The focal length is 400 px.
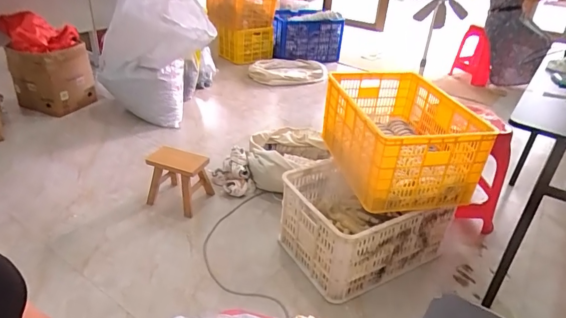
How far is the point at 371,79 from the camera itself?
70.20 inches

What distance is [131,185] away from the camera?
6.391 ft

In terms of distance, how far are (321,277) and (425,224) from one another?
437 millimetres

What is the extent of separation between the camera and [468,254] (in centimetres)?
172.7

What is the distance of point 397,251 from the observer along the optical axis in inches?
58.23

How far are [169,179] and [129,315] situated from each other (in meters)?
0.740

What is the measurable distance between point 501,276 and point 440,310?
109.6cm

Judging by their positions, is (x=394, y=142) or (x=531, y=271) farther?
(x=531, y=271)

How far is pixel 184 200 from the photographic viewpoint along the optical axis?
1.855 m

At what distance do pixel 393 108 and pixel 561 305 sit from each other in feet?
3.426

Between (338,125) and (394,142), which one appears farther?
(338,125)

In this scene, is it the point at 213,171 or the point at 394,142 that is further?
the point at 213,171

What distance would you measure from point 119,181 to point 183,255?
0.652m

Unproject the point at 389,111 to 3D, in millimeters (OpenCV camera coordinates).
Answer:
(502, -226, 1875)

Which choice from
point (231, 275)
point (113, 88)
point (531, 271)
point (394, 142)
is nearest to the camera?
point (394, 142)

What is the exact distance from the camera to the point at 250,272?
1.537 meters

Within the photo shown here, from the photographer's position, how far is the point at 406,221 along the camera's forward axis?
140.8cm

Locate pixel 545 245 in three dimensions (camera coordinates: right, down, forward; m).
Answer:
(1.138, 0.375, 1.726)

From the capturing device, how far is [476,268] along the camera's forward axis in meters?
1.670

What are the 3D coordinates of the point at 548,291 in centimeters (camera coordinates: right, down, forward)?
(107.5, 53.7, 161.1)

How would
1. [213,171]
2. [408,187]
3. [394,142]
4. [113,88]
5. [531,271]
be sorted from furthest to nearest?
[113,88] > [213,171] > [531,271] > [408,187] > [394,142]

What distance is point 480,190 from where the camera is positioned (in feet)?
6.043

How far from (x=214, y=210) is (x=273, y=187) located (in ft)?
1.037
